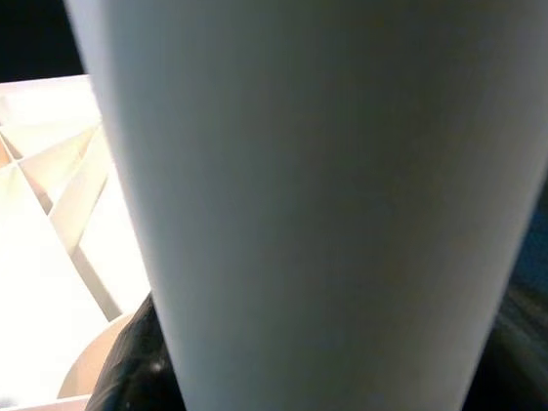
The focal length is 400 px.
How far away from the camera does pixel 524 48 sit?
48 mm

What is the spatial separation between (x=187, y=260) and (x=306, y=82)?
0.095 feet

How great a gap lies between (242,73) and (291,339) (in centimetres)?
3.7

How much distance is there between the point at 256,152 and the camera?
0.148ft

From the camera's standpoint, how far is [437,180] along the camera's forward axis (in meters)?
0.049

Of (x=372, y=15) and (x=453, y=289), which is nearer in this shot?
(x=372, y=15)

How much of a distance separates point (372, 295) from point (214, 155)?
0.028 metres

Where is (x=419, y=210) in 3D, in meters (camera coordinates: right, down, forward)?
(0.018, 0.001, 0.050)

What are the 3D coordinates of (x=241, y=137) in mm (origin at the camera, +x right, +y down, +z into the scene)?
(-4, -8, 45)

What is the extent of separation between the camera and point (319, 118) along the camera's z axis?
0.043 m

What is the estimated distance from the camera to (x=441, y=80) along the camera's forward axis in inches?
1.71

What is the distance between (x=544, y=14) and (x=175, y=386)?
71 millimetres

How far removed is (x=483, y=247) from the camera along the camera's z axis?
0.063 meters

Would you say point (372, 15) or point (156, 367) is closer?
point (372, 15)

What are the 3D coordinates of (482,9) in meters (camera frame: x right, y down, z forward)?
(0.022, -0.021, 0.042)

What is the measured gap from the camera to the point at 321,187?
0.046 meters

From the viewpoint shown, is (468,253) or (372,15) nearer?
(372,15)

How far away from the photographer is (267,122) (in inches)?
1.72

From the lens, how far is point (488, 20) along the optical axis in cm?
4.3

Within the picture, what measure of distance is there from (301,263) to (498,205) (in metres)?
0.042

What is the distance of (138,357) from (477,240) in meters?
0.055
